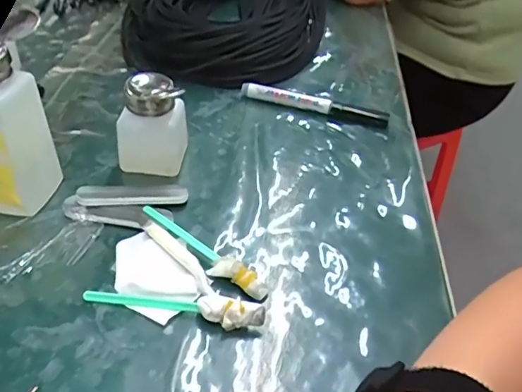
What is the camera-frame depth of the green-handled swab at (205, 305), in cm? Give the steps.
Edges: (87, 290), (262, 325)
Real size parallel to the image plane ≈ 11.8 cm
Size in pixels = √((262 − 87)² + (325 − 290)²) = 178 px
Focal length ≈ 480 px
Distance from the camera = focal length × real size / size in pixels = 480 × 11.8 / 178 = 31.8 cm
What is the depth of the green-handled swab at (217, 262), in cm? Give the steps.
Edges: (143, 211), (268, 289)
Real size parallel to the image plane ≈ 10.9 cm
Size in pixels = √((268 − 143)² + (289 − 211)²) = 147 px
Distance from the camera = focal length × real size / size in pixels = 480 × 10.9 / 147 = 35.6 cm
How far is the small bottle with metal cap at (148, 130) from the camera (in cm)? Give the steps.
Edges: (152, 72), (152, 174)
Real size parallel to the image plane ≈ 8.7 cm
Size in pixels = 174 − 72 = 102 px
Distance from the camera = focal length × real size / size in pixels = 480 × 8.7 / 102 = 40.9 cm
